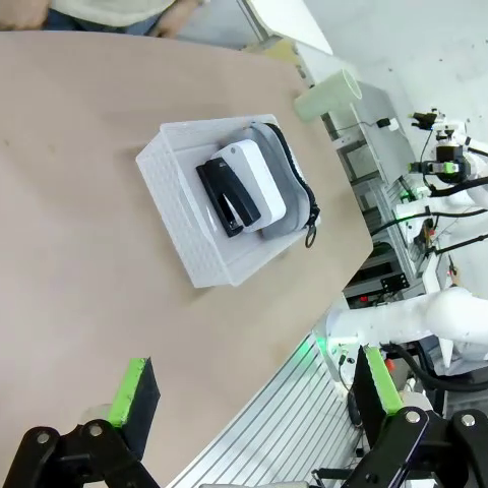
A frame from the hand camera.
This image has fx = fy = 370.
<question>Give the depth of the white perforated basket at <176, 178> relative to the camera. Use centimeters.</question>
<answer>42.9 cm</answer>
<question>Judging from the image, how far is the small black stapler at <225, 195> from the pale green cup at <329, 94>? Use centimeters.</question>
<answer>47.8 cm</answer>
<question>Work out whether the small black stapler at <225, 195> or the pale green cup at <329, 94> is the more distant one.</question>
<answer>The pale green cup</answer>
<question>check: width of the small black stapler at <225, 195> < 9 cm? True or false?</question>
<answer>True</answer>
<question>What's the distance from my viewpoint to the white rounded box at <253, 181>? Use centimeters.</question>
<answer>53.7 cm</answer>
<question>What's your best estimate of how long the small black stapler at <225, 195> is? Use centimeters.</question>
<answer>10.8 cm</answer>
